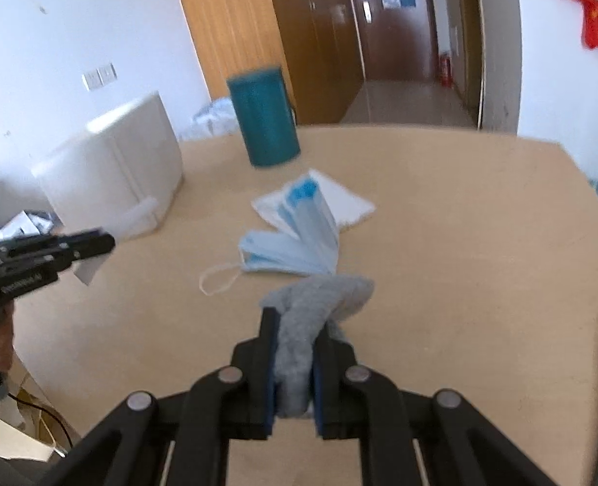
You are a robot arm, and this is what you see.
Q1. Give an estimate of the distance between the spot at <460, 132> and the spot at <461, 97>. Give it in centimetres.
A1. Around 293.2 cm.

Q2. Give an estimate of the distance between the spot at <463, 166> and the spot at <469, 207>. Give it in centimetres.
A2. Around 9.6 cm.

Q3. Give an estimate of the distance between the spot at <350, 95> and the spot at <472, 340>. Give it in centimetres.
A3. Around 315.3 cm.

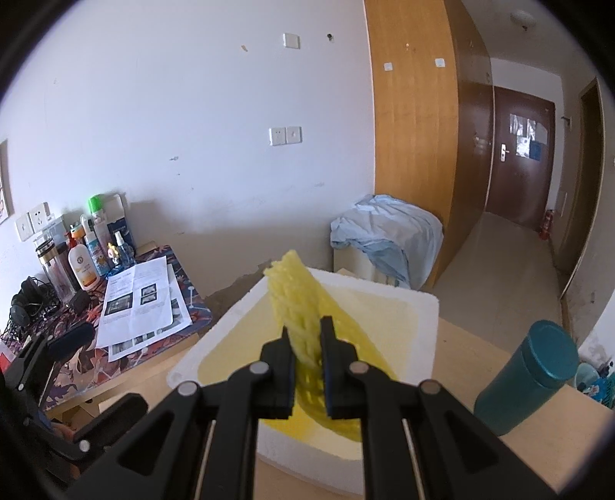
Q4. Give an estimate of the distance between the spot at <494, 264> and the spot at <391, 338>. Give it in centimetres.
A4. Around 229.0 cm.

Q5. Give an estimate of the distance between the spot at <371, 150> and the spot at <498, 319>. Give it in centimetres.
A5. Around 148.8 cm.

Q6. Give an estimate of the distance between the spot at <289, 210> and the spot at <504, 274>. Give it in centimetres.
A6. Around 198.7 cm.

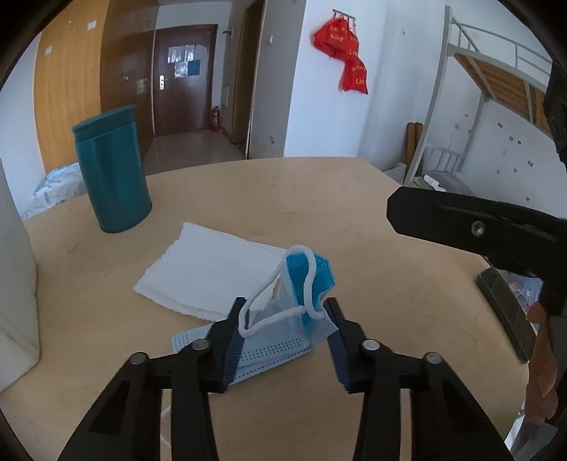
Q7. Give an estimate of the distance between the spot at <223, 141> and the spot at <426, 187>. Give it in centimetres.
A7. Around 270.9 cm.

Q8. Give an estimate of the distance between the spot at <339, 203> and the spot at <154, 234>. Give it in centimetres.
A8. Around 26.0 cm.

Q9. Give an estimate of the distance between the spot at <160, 110> and the spot at <421, 91>. Give it in centimetres.
A9. Around 370.3 cm.

